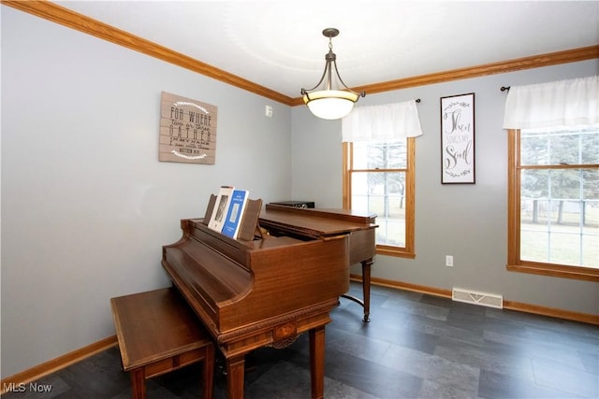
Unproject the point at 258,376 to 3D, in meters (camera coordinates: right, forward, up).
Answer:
(-0.27, 2.02, -1.18)

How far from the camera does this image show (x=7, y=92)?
6.13 feet

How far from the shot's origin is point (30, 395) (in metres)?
1.86

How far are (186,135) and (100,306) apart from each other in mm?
1609

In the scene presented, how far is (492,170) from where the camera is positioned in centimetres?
312

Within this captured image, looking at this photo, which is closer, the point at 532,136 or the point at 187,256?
the point at 187,256

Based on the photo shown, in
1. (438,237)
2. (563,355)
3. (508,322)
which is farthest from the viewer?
(438,237)

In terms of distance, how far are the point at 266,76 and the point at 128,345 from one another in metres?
2.85

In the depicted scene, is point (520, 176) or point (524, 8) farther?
point (520, 176)

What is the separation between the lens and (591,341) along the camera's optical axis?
2.44 m

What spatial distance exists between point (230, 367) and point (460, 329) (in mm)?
2180

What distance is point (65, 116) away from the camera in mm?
2117

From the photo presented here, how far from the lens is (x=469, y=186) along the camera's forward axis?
128 inches

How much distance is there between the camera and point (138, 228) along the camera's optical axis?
255cm

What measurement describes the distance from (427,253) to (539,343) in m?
1.29

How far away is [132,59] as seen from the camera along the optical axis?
2484 mm

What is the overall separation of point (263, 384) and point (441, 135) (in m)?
2.98

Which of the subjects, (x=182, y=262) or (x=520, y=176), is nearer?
(x=182, y=262)

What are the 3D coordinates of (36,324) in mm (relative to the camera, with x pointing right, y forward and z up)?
(-1772, 2037, -847)

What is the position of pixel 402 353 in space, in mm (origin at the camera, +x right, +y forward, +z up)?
(779, 2273, -1163)

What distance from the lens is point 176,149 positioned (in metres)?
2.79

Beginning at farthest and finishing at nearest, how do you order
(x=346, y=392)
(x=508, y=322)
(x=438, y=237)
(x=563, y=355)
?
(x=438, y=237) → (x=508, y=322) → (x=563, y=355) → (x=346, y=392)

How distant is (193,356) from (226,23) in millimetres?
2236
